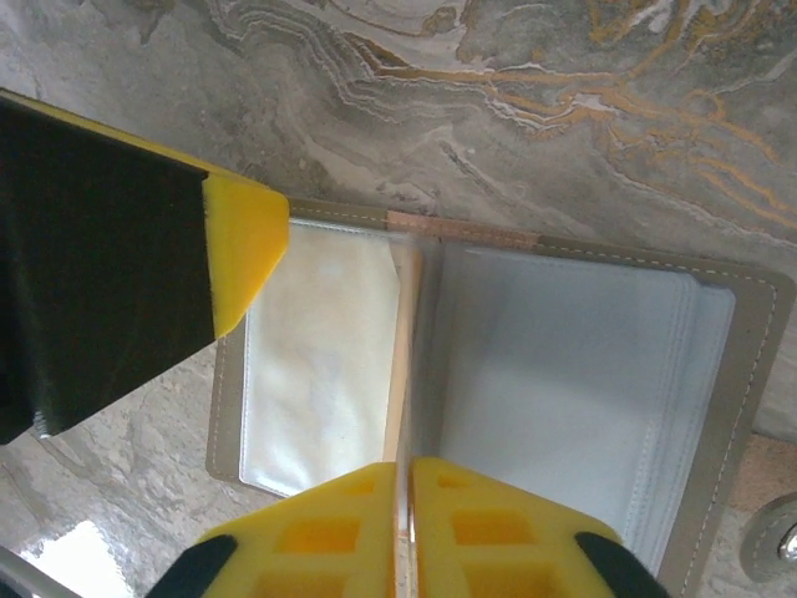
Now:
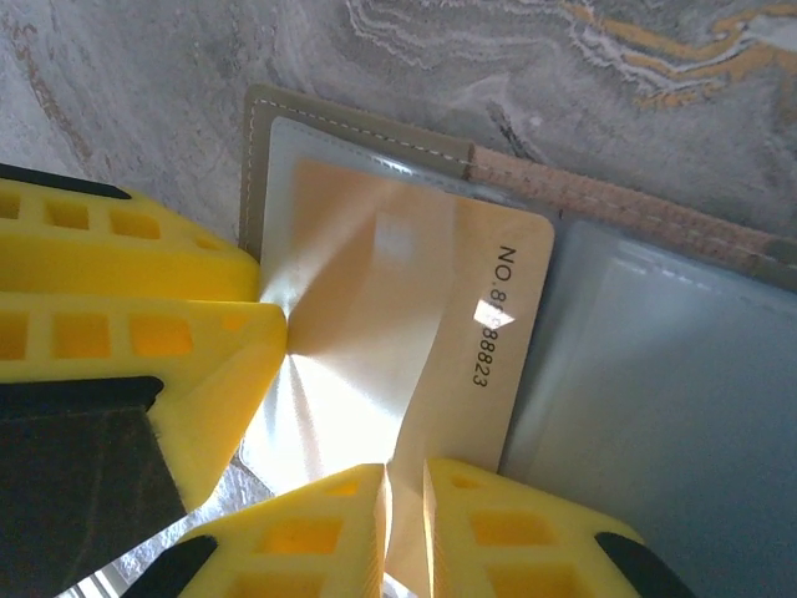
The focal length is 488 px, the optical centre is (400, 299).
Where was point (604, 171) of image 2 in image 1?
[514, 176]
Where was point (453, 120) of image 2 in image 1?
[419, 154]
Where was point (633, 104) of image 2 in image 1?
[525, 138]
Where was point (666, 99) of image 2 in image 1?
[542, 134]
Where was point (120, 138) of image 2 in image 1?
hidden
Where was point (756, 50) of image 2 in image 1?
[580, 109]
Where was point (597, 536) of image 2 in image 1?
on the gripper
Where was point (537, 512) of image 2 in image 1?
on the gripper
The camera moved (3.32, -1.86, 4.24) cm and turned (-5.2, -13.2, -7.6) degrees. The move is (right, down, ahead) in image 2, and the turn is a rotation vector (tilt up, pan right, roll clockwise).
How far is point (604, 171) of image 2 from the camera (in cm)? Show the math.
Same point in image 1: (514, 176)
Lens distortion: small
With the camera's turn undone = (514, 176) rotated by (5.2, 13.2, 7.6) degrees = (668, 140)
Disparity in x = 668 − 604 = 64 px
Pixels from centre = 668 − 400 = 268 px
Depth = (focal length × move right − pixels from centre × move ahead) / disparity = (488 × 3.32 − 268 × 4.24) / 64 = (1620.16 − 1136.32) / 64 = 483.84 / 64 = 7.6 cm
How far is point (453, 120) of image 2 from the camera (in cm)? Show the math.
Same point in image 1: (419, 154)
Lens distortion: small
With the camera's turn undone = (419, 154) rotated by (5.2, 13.2, 7.6) degrees = (561, 109)
Disparity in x = 561 − 453 = 108 px
Pixels from centre = 561 − 400 = 161 px
Depth = (focal length × move right − pixels from centre × move ahead) / disparity = (488 × 3.32 − 161 × 4.24) / 108 = (1620.16 − 682.64) / 108 = 937.52 / 108 = 8.7 cm
